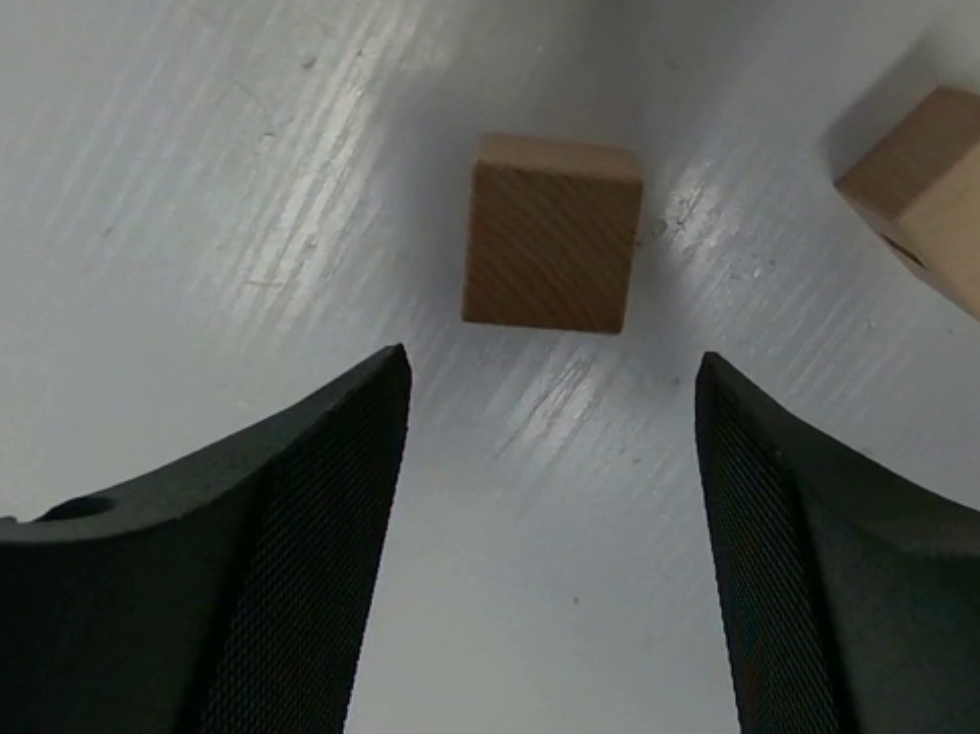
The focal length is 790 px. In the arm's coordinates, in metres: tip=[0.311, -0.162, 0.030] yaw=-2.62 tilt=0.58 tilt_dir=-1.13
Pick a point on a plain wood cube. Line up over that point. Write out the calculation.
Plain wood cube: at (974, 199)
Going straight down, the gripper lands at: (547, 315)
Error right in the image ≈ 0.076 m
Error up in the image ≈ 0.032 m
Image right, in the arm's axes = (cos(yaw), sin(yaw)) = (cos(-2.62), sin(-2.62)) = (-0.867, -0.498)
Image up, in the arm's axes = (-sin(yaw), cos(yaw)) = (0.498, -0.867)
Move = error right × image right + error up × image up = 0.076 × (-0.867, -0.498) + 0.032 × (0.498, -0.867) = (-0.050, -0.066) m
Goal = tip + move = (0.311, -0.162) + (-0.050, -0.066) = (0.261, -0.228) m
Distance to move = √((-0.050)² + (-0.066)²) = 0.083 m
Lined up before moving (within 0.02 m)? 0.083 ≥ 0.02, so no
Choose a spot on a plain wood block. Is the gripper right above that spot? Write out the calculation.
Plain wood block: at (552, 205)
Going straight down, the gripper lands at: (547, 315)
Error right in the image ≈ 0.001 m
Error up in the image ≈ 0.032 m
Image right, in the arm's axes = (cos(yaw), sin(yaw)) = (cos(-2.62), sin(-2.62)) = (-0.867, -0.498)
Image up, in the arm's axes = (-sin(yaw), cos(yaw)) = (0.498, -0.867)
Move = error right × image right + error up × image up = 0.001 × (-0.867, -0.498) + 0.032 × (0.498, -0.867) = (0.015, -0.028) m
Goal = tip + move = (0.311, -0.162) + (0.015, -0.028) = (0.326, -0.190) m
Distance to move = √(0.015² + (-0.028)²) = 0.032 m
Lined up (within 0.02 m)? 0.032 ≥ 0.02, so no
